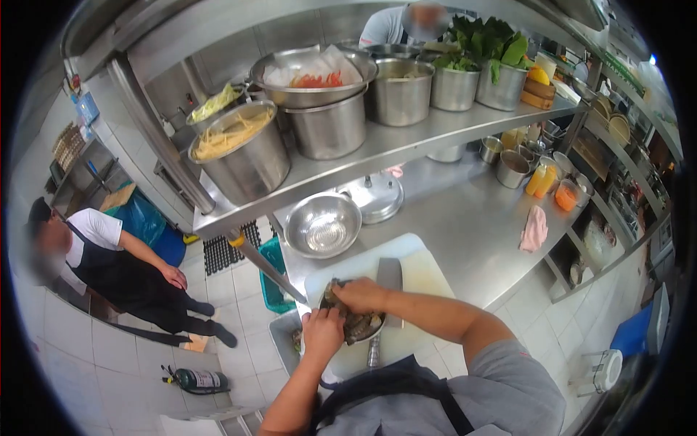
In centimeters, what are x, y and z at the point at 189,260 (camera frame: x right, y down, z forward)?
(-159.7, 45.1, 177.7)

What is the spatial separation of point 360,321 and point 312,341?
137 millimetres

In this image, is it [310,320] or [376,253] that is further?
[376,253]

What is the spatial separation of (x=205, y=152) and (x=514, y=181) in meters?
1.050

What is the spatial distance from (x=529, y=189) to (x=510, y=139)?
27.6 centimetres

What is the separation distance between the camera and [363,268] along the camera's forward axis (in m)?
0.653

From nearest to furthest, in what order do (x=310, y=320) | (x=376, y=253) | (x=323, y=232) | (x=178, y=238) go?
(x=310, y=320), (x=376, y=253), (x=323, y=232), (x=178, y=238)

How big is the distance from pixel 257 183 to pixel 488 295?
725 mm

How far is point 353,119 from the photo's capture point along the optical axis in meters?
0.270

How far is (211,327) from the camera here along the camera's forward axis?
1.433 m

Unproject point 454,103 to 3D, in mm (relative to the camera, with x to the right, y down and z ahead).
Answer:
(193, -205, 340)

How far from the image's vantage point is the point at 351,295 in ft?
1.604

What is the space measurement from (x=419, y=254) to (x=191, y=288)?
201.7cm

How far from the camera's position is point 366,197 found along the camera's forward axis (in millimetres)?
820

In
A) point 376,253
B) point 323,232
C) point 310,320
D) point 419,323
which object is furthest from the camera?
point 323,232

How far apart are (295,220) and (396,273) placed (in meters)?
0.367

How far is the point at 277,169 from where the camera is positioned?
0.262 m

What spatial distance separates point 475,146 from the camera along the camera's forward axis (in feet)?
3.177

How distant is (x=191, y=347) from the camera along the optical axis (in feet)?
4.356

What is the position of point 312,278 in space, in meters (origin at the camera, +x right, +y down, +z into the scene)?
(-0.109, 0.190, 0.647)

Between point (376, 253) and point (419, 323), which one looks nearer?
point (419, 323)

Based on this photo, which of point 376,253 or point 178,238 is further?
point 178,238

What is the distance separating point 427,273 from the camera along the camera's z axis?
60.9 cm
